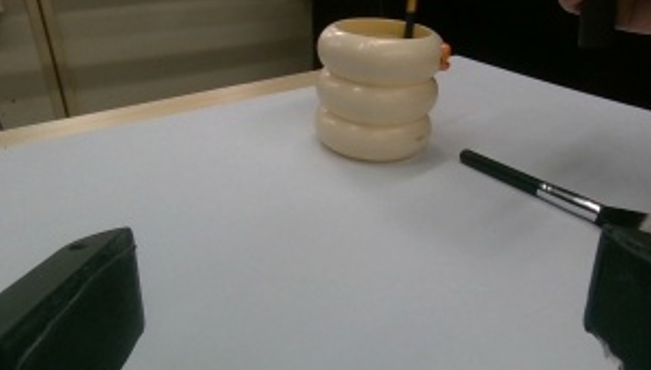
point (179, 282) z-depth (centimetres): 25.2
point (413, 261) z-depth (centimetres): 28.1
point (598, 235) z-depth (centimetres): 31.6
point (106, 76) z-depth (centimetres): 147.9
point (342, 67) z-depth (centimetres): 36.2
